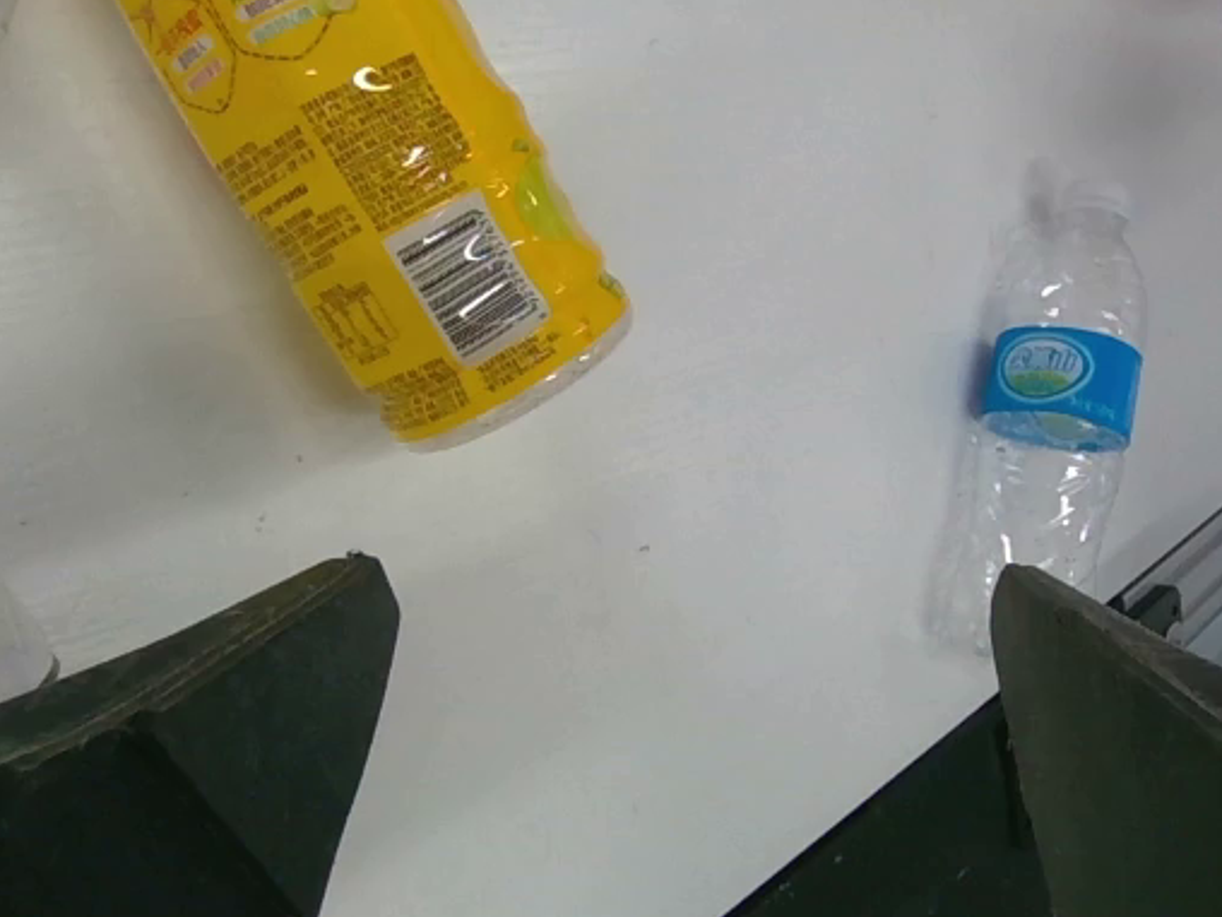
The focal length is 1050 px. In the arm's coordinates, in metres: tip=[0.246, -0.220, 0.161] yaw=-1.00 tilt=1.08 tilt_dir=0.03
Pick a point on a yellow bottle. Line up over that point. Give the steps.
Yellow bottle: pixel (357, 121)
Spot straight below the gripper: (280, 515)
Gap right in the image ≈ -0.008 m (measured parallel to the ground, though from here the point appears right of the landing spot)
Gap up in the image ≈ 0.084 m
Image right, in the arm's axes = (cos(yaw), sin(yaw)) = (cos(-1.00), sin(-1.00)) = (0.540, -0.841)
Image up, in the arm's axes = (-sin(yaw), cos(yaw)) = (0.841, 0.540)
Move = gap right × image right + gap up × image up = -0.008 × (0.540, -0.841) + 0.084 × (0.841, 0.540) = (0.066, 0.052) m
Target = tip + move = (0.246, -0.220) + (0.066, 0.052) = (0.312, -0.168) m
Distance to move = √(0.066² + 0.052²) = 0.084 m
Lined up before moving (within 0.02 m)? 0.084 ≥ 0.02, so no
